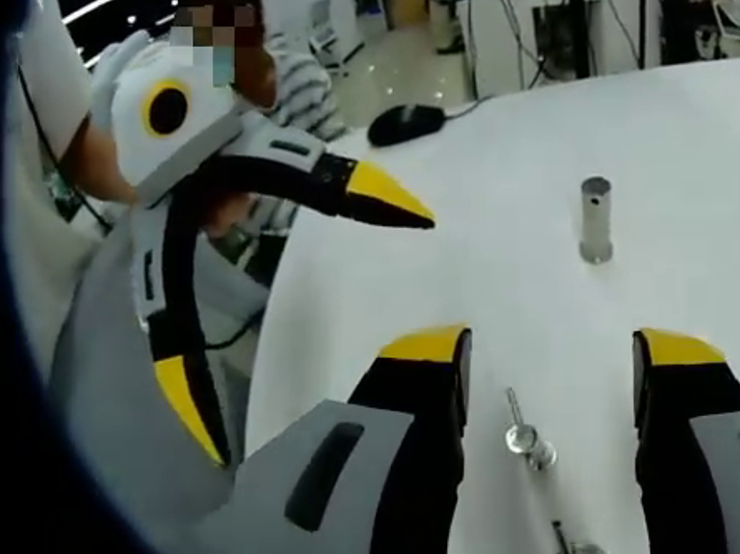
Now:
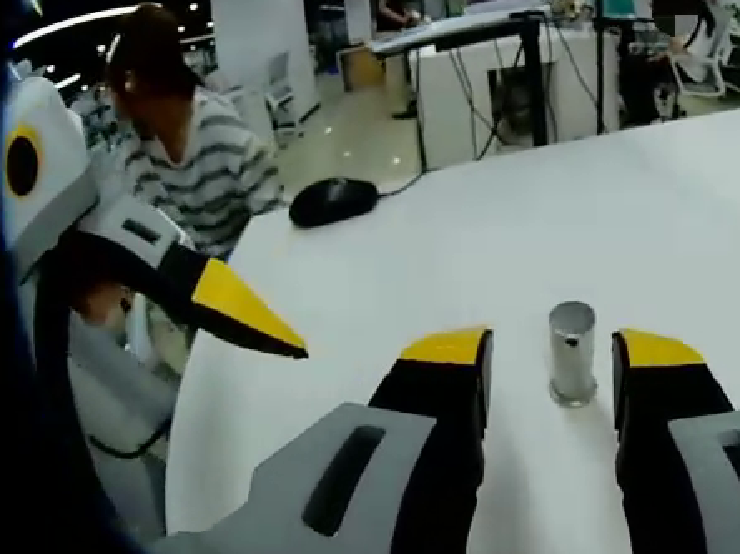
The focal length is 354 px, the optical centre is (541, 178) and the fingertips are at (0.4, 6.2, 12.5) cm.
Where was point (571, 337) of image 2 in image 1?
[594, 198]
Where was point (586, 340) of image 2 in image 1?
[604, 200]
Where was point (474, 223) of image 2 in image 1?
[527, 140]
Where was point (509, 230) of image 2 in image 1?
[555, 145]
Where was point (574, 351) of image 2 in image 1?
[596, 210]
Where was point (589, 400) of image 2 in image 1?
[608, 258]
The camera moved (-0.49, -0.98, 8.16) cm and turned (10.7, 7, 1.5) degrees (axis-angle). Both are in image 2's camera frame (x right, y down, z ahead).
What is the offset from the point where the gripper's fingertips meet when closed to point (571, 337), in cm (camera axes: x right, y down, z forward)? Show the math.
In image 1: (594, 198)
Lens distortion: too large to triangulate
Depth ≈ 12.9 cm
Right of the camera ≈ 1.2 cm
Down from the camera ≈ 6.3 cm
Offset = (right, down, depth) - fingertips = (1.2, 6.3, 12.9) - (0.4, 6.2, 12.5) = (0.8, 0.1, 0.4) cm
Would the fingertips close on that exact spot? yes
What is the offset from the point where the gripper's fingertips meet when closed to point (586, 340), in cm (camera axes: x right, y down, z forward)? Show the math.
In image 1: (604, 200)
Lens distortion: too large to triangulate
Depth ≈ 13.2 cm
Right of the camera ≈ 1.8 cm
Down from the camera ≈ 6.5 cm
Offset = (right, down, depth) - fingertips = (1.8, 6.5, 13.2) - (0.4, 6.2, 12.5) = (1.4, 0.3, 0.7) cm
Would the fingertips close on that exact spot? maybe
